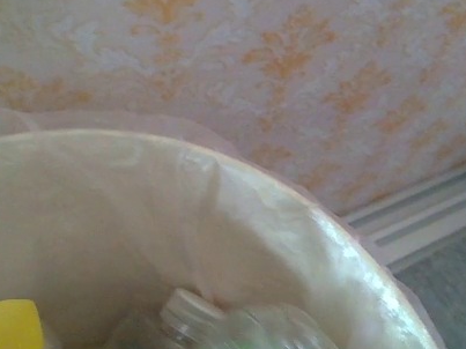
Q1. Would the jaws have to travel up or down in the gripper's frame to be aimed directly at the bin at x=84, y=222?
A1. down

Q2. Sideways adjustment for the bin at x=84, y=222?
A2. left by 86 mm

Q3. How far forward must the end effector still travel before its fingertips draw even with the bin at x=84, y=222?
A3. 112 mm

